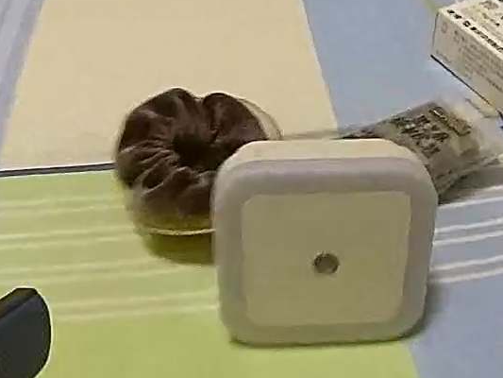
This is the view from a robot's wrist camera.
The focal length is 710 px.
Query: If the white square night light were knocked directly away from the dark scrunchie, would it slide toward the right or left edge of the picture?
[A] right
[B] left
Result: A
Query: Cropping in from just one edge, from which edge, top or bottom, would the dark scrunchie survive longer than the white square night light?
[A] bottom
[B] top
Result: A
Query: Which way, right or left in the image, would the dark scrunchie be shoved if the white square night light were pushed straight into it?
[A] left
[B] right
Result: A
